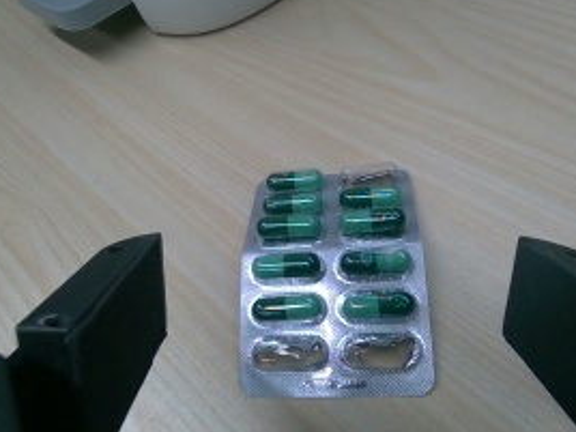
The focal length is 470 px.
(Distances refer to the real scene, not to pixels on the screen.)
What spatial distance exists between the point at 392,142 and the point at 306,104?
1.68 inches

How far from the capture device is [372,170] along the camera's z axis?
17.4 centimetres

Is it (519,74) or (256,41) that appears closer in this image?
(519,74)

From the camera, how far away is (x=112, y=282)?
0.244 feet

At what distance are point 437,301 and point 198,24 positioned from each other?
178mm

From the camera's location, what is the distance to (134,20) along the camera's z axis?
0.853 feet

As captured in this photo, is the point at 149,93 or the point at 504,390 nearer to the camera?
the point at 504,390

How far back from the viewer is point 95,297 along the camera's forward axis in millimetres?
70

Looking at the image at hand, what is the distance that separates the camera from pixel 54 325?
0.064 m

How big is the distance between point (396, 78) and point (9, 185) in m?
0.175

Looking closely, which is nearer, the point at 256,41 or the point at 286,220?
the point at 286,220

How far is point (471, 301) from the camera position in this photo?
14.3cm

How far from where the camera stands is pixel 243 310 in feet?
0.474

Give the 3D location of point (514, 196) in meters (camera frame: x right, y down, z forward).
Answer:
(0.078, -0.007, 0.161)

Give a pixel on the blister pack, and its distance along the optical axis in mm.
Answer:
(334, 280), 144 mm

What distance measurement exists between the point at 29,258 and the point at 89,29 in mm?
148

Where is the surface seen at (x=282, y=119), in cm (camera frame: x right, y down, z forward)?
(-0.2, -4.1, 19.9)

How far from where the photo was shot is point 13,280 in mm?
176
